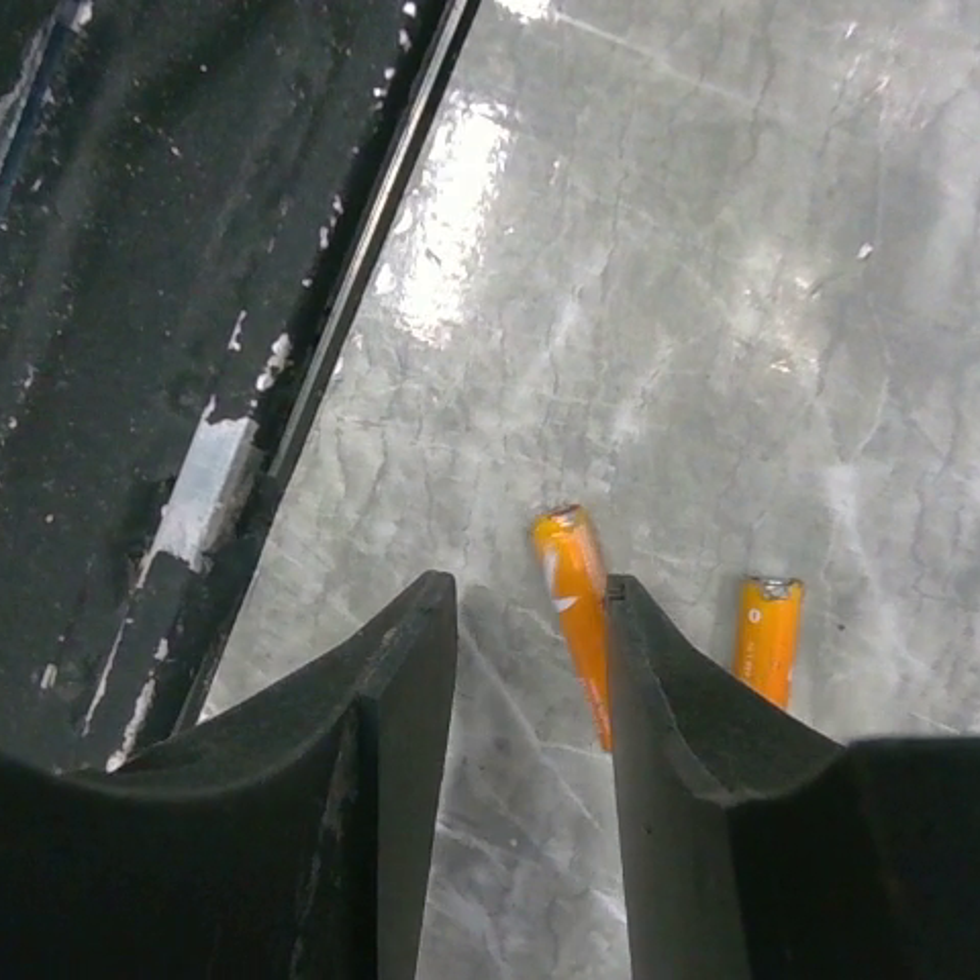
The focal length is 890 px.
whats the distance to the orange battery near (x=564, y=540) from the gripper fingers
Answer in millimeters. 14 mm.
